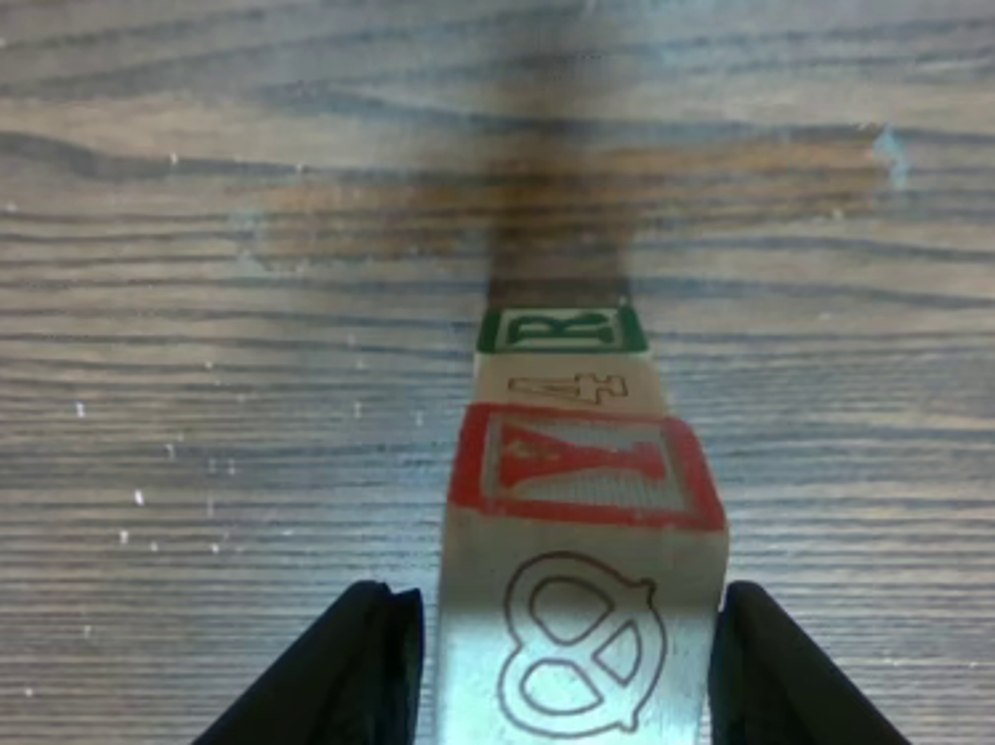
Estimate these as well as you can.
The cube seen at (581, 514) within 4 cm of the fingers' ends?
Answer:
Yes
